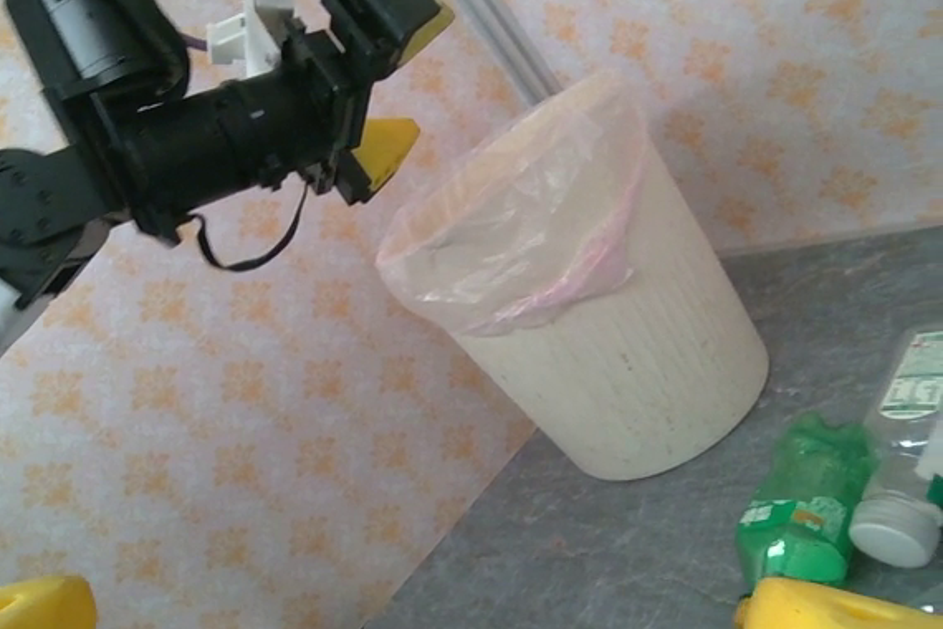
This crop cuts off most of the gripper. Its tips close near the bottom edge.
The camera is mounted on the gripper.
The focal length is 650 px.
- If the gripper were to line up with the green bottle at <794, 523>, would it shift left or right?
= right
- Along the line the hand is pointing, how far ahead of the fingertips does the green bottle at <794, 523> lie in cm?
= 23.4
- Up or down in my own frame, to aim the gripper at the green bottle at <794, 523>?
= down
